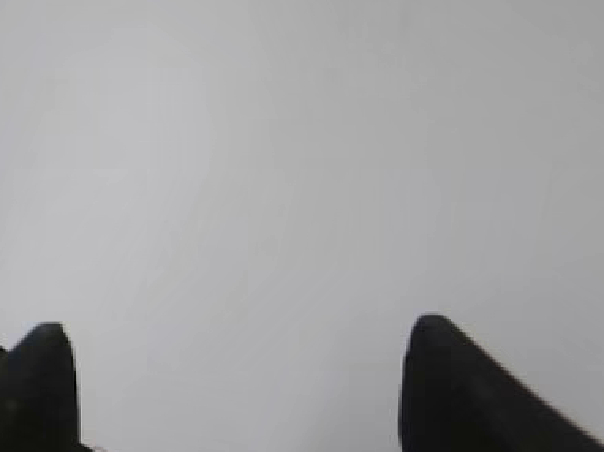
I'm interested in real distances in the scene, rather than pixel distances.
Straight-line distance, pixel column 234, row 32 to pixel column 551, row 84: 14.8 centimetres.
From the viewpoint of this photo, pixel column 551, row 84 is 36.7 centimetres away.
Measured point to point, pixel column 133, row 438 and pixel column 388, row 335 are 11.2 centimetres apart.
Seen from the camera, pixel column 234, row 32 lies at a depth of 36.1 centimetres.
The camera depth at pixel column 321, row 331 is 32.6 centimetres.
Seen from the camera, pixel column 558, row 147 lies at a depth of 35.8 centimetres.
